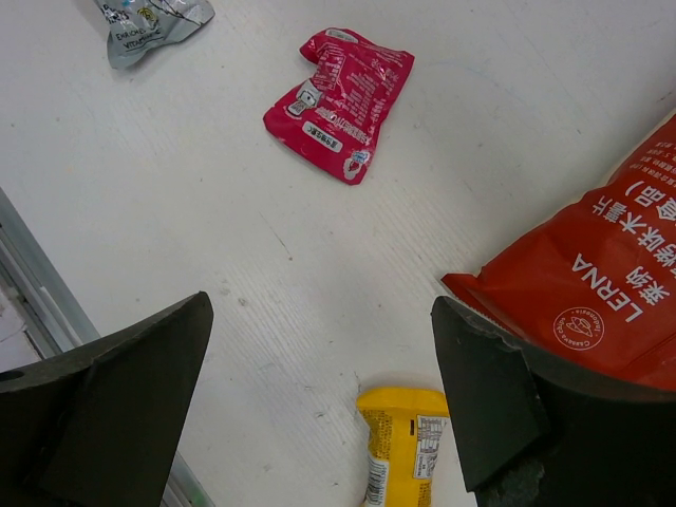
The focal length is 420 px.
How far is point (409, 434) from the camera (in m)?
0.264
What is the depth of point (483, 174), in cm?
29.4
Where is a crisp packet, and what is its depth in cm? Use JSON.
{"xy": [330, 118], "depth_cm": 28.2}
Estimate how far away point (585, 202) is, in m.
0.246
